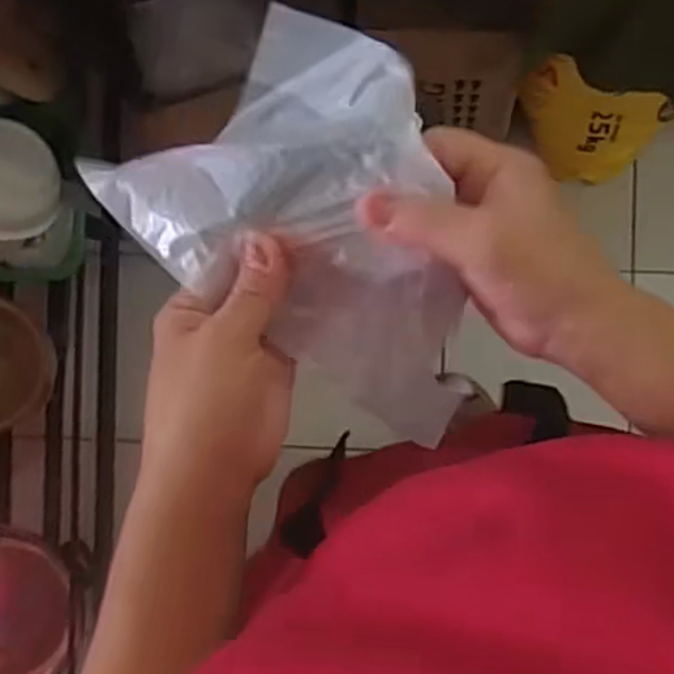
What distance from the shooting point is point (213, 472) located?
0.371 meters

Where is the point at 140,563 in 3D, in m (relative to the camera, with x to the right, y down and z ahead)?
(-0.083, 0.098, 0.370)

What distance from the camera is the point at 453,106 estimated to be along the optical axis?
1.077 metres

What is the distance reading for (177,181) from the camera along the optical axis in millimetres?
398

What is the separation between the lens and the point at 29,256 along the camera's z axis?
113.3cm

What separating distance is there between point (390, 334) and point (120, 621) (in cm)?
17.5

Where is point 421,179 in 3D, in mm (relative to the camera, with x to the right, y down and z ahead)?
(39, -70, 366)

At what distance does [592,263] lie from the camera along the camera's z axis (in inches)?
13.34

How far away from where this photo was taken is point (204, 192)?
393 millimetres

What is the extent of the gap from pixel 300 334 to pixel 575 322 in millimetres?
139

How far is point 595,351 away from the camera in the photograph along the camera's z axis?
35.7 cm

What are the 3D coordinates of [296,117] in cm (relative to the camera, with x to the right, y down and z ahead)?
(-1.9, -11.3, 43.4)

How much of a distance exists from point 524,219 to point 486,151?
1.44 inches

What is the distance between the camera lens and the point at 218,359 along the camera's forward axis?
0.369 m

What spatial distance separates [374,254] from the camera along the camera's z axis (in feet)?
1.251
